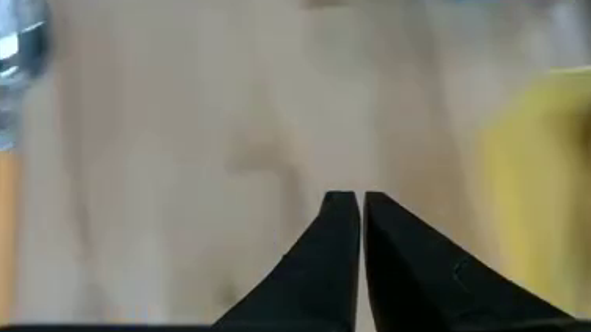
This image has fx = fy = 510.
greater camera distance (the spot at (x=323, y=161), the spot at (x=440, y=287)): spot at (x=323, y=161)
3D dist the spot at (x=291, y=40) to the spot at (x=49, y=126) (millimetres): 144
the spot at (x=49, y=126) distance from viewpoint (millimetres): 280
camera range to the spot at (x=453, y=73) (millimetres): 317
